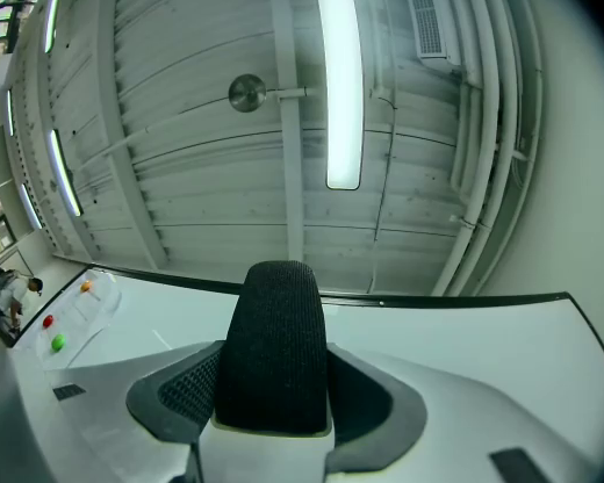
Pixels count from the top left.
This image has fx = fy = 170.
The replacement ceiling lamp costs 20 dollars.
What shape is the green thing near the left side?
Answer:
Roughly round
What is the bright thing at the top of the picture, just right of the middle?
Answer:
A ceiling light
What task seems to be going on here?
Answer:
No clear task; the camera faces the ceiling
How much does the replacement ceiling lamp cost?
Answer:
The replacement ceiling lamp costs 20 dollars.
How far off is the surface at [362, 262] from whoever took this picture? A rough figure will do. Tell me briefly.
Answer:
About 160 cm from the camera.
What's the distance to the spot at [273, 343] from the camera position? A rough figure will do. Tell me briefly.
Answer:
It's about 9 cm away.
